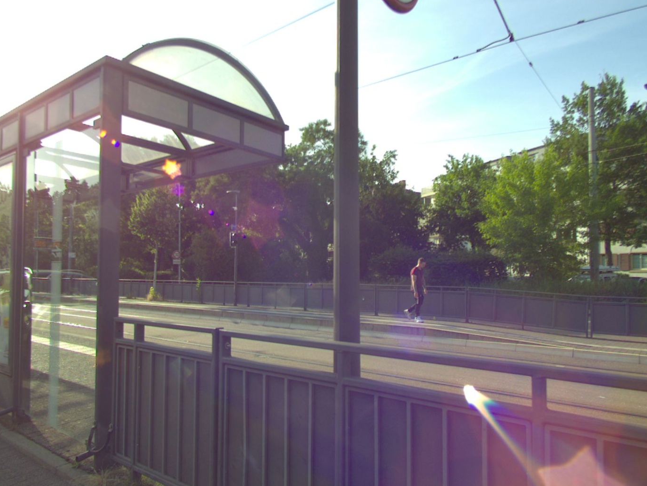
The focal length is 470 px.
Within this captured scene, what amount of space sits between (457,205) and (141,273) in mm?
27550

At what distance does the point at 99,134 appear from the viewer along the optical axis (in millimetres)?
2899

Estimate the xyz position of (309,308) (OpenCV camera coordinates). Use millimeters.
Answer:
(-519, 2227, 16552)

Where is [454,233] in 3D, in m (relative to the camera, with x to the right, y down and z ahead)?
(8.24, -0.61, 31.08)

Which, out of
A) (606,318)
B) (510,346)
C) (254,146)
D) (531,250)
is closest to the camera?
(254,146)

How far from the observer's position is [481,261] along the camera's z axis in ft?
80.8

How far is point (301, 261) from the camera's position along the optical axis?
126ft

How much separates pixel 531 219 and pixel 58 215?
79.7 feet

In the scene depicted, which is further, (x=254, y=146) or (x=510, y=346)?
(x=510, y=346)

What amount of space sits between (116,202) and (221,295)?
661 inches

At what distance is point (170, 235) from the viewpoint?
834 inches

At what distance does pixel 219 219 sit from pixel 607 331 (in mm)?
27140

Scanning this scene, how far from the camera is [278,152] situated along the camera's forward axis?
4319 mm

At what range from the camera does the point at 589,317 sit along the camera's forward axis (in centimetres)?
1183

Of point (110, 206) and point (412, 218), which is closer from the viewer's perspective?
point (110, 206)

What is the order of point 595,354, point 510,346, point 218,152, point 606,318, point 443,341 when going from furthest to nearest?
point 606,318 > point 443,341 > point 510,346 > point 595,354 > point 218,152

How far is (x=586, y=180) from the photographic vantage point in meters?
23.7

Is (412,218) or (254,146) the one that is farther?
(412,218)

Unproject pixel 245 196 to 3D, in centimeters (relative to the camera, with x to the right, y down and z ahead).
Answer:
(-465, -270, 2789)

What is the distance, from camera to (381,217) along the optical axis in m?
33.6

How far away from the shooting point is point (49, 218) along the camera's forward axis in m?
3.26

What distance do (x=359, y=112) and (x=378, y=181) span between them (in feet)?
129

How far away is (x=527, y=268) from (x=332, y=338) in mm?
14609
